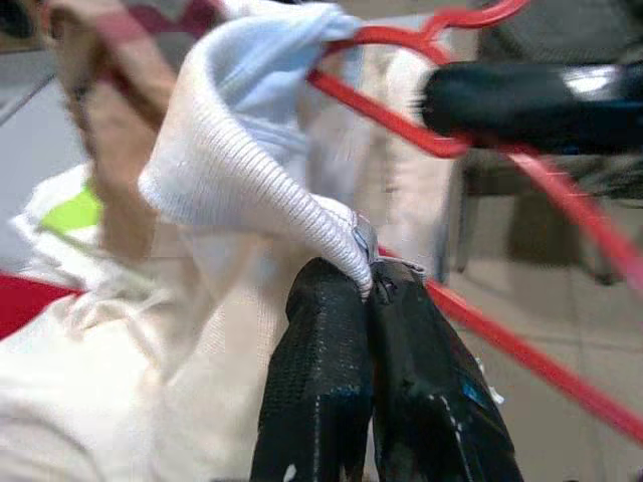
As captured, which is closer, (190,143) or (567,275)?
(190,143)

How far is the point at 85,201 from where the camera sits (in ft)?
1.451

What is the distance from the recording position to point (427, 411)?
57 mm

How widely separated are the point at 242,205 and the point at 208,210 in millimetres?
12

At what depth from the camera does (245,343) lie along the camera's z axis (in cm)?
11.5

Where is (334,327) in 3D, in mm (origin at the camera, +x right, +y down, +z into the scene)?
(1, 14, 67)

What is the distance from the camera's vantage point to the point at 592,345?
0.952 meters

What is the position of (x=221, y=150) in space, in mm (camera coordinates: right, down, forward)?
(-19, -17, 75)

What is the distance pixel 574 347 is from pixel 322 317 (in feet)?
3.576

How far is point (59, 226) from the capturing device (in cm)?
42.7

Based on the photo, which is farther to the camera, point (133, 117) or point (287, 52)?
point (133, 117)

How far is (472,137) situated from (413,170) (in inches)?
10.63

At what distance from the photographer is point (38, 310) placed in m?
0.352

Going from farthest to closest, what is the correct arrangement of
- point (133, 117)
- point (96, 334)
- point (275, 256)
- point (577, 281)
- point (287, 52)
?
point (577, 281)
point (96, 334)
point (133, 117)
point (287, 52)
point (275, 256)

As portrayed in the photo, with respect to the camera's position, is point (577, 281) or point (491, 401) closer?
point (491, 401)

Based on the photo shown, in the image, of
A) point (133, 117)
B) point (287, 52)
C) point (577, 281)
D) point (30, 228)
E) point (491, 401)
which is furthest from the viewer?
point (577, 281)

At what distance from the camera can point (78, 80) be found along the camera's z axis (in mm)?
174

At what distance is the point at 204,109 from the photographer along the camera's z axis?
0.248ft

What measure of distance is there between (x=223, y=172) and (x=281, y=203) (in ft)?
0.041

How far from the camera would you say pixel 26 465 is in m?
0.231

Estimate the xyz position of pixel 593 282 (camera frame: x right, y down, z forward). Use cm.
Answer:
(68.8, 10.5, 104.6)

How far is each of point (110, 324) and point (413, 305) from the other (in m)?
0.296
